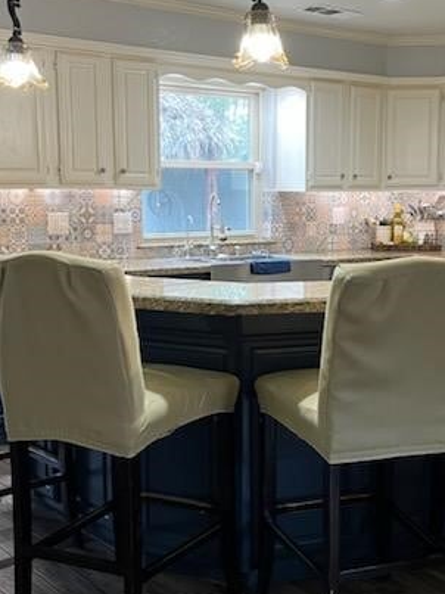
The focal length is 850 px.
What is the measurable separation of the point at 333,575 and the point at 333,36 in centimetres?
482

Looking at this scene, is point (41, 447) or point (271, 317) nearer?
point (271, 317)

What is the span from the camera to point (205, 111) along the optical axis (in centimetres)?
608

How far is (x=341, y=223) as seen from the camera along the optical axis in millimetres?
6697

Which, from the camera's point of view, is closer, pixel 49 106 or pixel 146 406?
pixel 146 406

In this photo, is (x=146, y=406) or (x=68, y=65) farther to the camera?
(x=68, y=65)

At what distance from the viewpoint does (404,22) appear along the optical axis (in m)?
5.93

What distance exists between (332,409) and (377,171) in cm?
457

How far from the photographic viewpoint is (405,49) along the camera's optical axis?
21.4ft

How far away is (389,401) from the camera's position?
2230mm

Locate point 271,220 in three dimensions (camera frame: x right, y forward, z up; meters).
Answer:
(0.38, 6.43, 0.57)

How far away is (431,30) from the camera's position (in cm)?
619

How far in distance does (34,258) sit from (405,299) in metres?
0.97

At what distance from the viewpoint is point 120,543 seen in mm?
2641

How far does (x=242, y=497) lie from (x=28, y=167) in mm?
2785

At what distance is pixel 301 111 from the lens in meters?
6.16

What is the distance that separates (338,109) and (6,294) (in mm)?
4388

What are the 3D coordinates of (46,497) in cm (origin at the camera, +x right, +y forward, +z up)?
(-74, 361, -84)

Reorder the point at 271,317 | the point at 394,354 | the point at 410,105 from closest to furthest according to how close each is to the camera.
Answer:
the point at 394,354 < the point at 271,317 < the point at 410,105

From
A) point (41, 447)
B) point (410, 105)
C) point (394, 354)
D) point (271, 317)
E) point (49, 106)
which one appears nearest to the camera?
point (394, 354)

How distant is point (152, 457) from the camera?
295cm

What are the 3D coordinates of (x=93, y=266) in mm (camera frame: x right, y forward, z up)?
(-326, 2210, 77)

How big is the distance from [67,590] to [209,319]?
1070mm
